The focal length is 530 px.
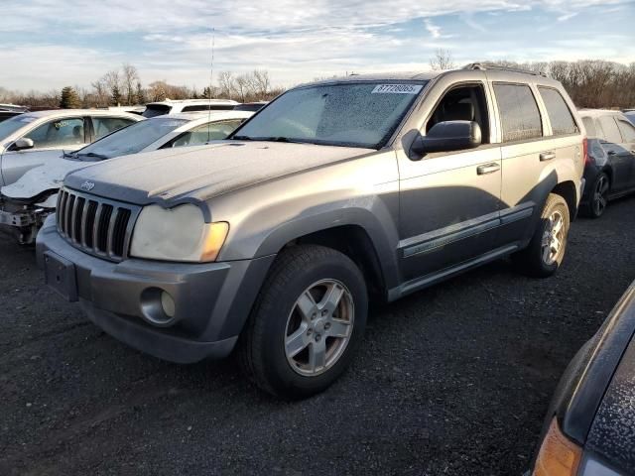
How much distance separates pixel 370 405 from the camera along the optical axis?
111 inches

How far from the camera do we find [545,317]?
3.98 metres

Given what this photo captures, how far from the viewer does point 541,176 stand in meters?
4.44

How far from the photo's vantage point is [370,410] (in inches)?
110

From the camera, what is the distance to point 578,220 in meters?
7.62

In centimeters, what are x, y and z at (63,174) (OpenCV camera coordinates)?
(-266, -67, 552)

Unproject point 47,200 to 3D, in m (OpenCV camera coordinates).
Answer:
(-2.69, -0.37, 5.22)

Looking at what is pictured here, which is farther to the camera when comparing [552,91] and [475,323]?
[552,91]

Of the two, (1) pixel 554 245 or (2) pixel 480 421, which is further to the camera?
(1) pixel 554 245

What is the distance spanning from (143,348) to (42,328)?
1722 millimetres

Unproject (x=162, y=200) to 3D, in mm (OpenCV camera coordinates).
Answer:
(-732, -175, 2479)

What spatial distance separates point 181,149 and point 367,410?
7.14 feet

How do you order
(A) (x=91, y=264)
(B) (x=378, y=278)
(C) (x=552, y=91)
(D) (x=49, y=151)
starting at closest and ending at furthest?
(A) (x=91, y=264)
(B) (x=378, y=278)
(C) (x=552, y=91)
(D) (x=49, y=151)

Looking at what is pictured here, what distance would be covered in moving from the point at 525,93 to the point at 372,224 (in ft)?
7.63

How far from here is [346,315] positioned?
3.00 m

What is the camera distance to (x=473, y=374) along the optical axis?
3146 millimetres

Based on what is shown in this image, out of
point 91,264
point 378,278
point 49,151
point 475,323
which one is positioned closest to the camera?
point 91,264

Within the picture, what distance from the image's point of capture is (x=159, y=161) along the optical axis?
323 centimetres

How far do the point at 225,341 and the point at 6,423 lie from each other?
1.28m

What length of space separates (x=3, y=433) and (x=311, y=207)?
75.1 inches

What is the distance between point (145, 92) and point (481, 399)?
117 feet

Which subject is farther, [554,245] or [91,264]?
[554,245]

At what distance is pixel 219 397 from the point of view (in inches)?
116
